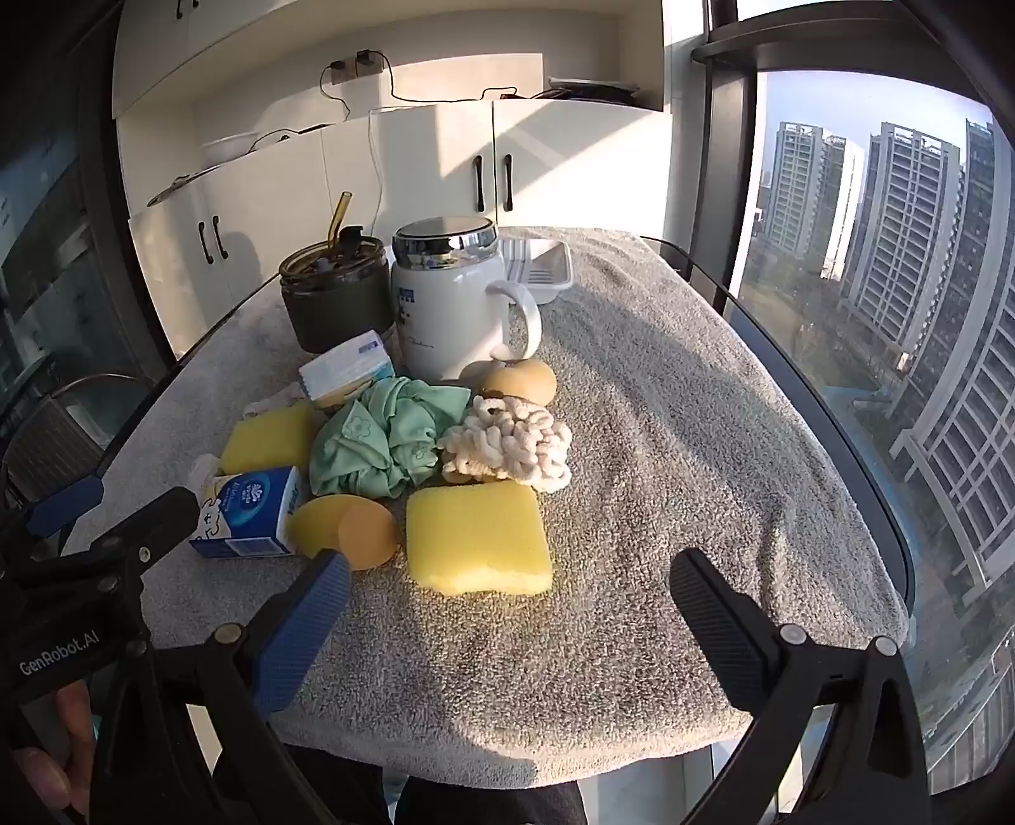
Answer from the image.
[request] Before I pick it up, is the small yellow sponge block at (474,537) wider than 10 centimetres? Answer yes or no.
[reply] no
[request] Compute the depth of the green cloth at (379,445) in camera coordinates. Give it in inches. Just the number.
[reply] 8.0
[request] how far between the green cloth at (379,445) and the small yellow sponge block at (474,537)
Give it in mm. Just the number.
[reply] 74
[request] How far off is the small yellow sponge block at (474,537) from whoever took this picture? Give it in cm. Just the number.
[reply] 17.5
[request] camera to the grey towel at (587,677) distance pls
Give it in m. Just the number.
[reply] 0.148
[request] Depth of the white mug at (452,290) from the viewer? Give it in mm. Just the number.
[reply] 244
